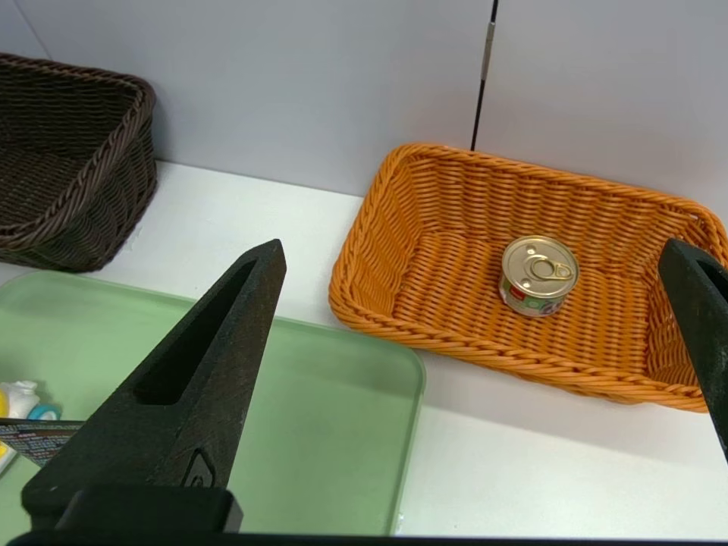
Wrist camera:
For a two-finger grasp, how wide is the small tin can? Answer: 6.3 centimeters.
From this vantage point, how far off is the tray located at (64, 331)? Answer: 41.6 centimeters.
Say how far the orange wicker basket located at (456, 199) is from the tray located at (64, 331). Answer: 36.1 centimeters.
